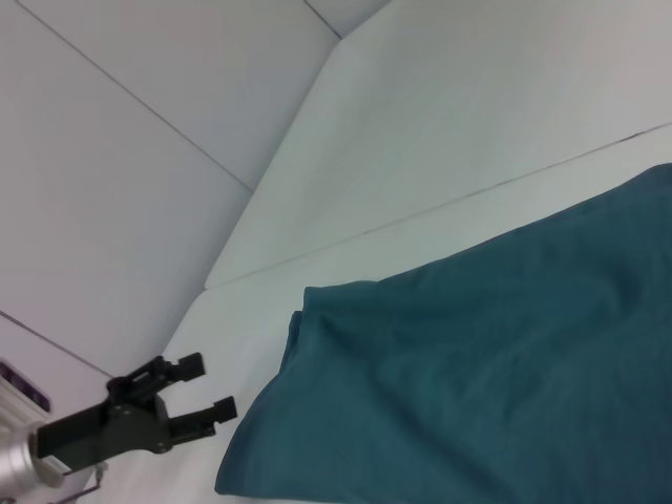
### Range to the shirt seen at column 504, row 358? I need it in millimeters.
402 millimeters

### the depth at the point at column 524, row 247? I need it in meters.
0.455 meters

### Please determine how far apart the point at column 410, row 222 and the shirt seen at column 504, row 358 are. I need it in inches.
9.0 inches

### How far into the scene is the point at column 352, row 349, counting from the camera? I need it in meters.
0.541 meters

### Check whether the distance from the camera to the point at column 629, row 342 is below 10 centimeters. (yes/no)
no

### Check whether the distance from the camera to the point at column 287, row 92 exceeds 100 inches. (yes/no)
no

